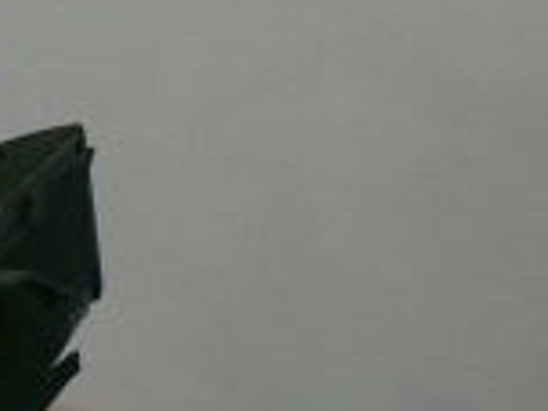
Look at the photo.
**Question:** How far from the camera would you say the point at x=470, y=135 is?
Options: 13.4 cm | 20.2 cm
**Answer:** 20.2 cm

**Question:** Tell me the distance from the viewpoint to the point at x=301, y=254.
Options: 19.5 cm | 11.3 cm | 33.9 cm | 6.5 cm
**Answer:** 19.5 cm

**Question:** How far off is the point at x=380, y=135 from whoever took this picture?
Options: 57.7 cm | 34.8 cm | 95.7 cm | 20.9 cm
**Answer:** 20.9 cm

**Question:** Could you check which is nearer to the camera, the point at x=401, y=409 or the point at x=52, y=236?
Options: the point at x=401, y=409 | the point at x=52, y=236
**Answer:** the point at x=52, y=236

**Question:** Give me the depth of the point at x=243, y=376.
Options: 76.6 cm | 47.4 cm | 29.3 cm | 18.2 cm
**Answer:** 18.2 cm

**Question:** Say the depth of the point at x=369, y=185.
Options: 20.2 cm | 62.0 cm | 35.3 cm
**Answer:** 20.2 cm

